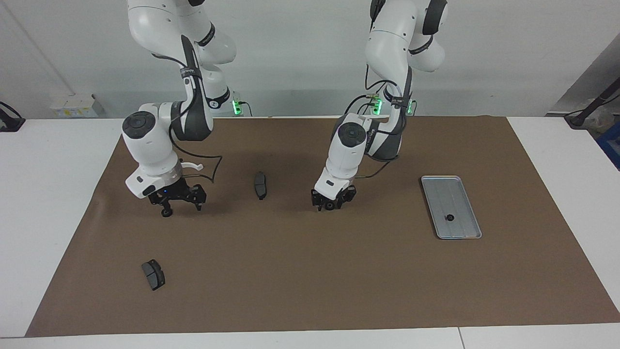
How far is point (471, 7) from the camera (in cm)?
153.2
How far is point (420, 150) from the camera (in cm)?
114.4
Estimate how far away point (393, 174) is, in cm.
108.2
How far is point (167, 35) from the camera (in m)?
0.703
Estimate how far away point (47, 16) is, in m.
1.465
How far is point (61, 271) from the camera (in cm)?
85.2
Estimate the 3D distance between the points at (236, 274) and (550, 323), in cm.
87.7
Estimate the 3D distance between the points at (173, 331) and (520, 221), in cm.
110.2
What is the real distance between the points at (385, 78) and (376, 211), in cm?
42.7
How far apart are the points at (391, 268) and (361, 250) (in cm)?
10.0
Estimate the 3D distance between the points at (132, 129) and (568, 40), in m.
2.246
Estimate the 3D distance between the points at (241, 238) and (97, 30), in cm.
143.8
